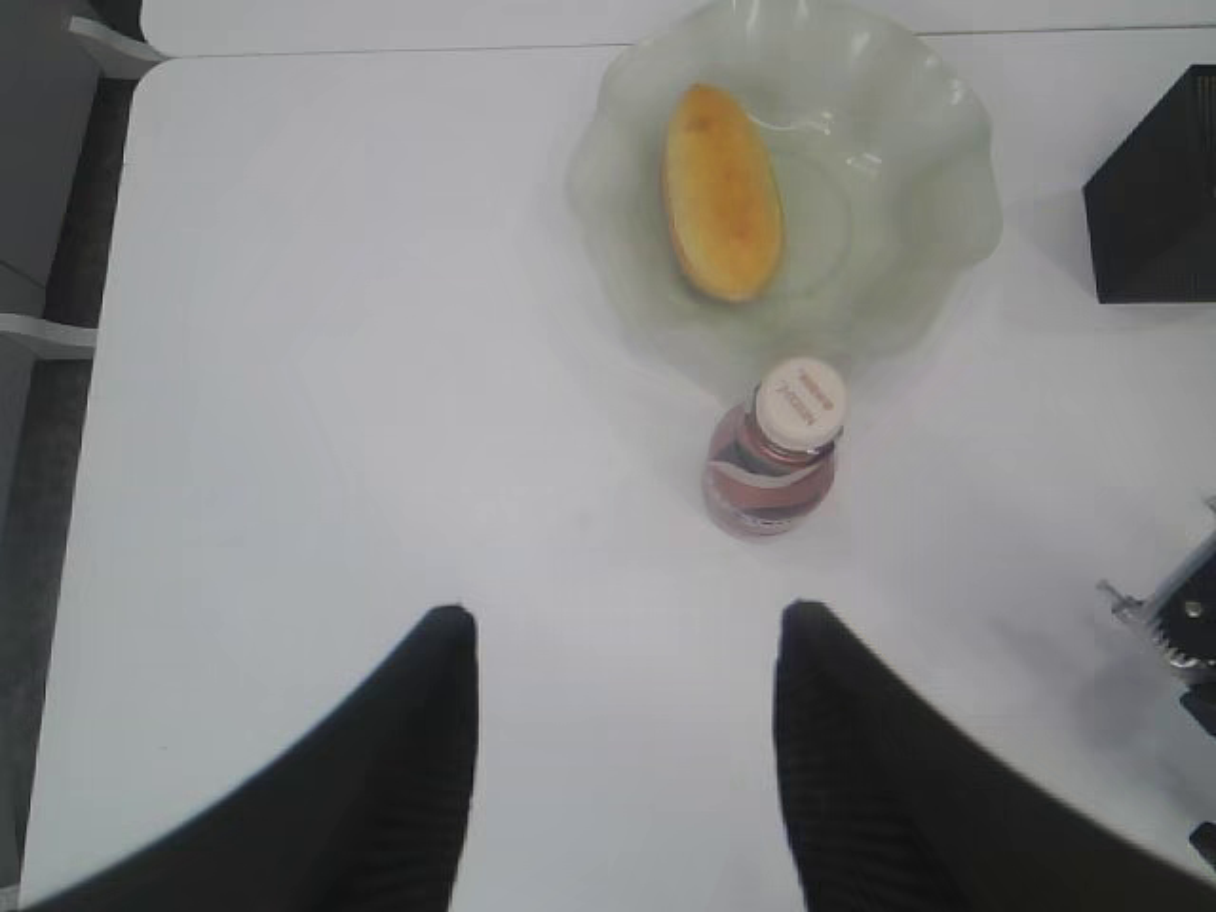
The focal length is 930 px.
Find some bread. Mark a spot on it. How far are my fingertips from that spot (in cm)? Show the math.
Where the fingertips would meet: pixel (627, 670), depth ≈ 12.0 cm
Bread: pixel (719, 189), depth ≈ 46.7 cm
Forward = object depth − fingertip depth = 46.7 − 12.0 = 34.7 cm
Right of the fingertips ≈ 5.2 cm
Down from the fingertips ≈ -14.9 cm
Distance = √(forward² + right² + down²) = √(34.7² + 5.2² + (-14.9)²) = 38.1 cm
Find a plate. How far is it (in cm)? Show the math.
Position in the image: (876, 133)
Edge pixels: (590, 254), (985, 112)
Apparent span = √((985 − 590)² + (254 − 112)²) = 420 px
Physical span ≈ 21.7 cm
Distance = focal length × physical span / apparent span = 930 × 21.7 / 420 = 48.0 cm
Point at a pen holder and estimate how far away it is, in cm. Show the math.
Position in the image: (1150, 200)
Edge pixels: (1150, 113), (1150, 301)
Apparent span = 301 − 113 = 188 px
Physical span ≈ 9.7 cm
Distance = focal length × physical span / apparent span = 930 × 9.7 / 188 = 48.0 cm
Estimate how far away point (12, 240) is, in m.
1.210
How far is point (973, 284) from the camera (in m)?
0.516
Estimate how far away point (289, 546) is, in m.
0.496
